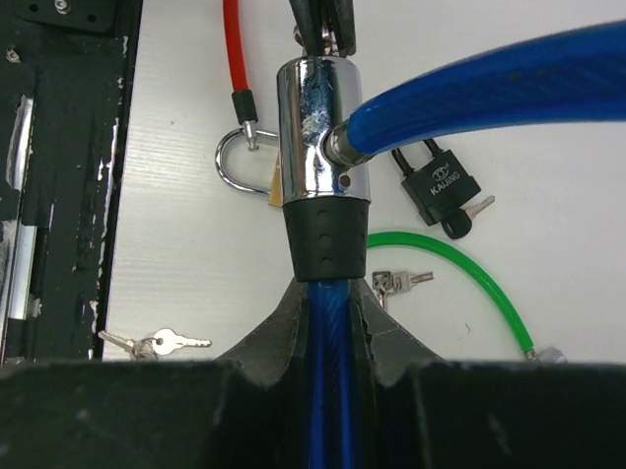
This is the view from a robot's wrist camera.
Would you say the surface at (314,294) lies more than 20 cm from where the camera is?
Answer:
nope
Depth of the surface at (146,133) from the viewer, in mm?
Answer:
351 mm
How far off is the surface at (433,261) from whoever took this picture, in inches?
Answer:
15.1 in
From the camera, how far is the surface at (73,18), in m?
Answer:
0.338 m
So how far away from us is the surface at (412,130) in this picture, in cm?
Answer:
7.7 cm
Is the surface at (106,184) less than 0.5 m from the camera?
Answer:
yep
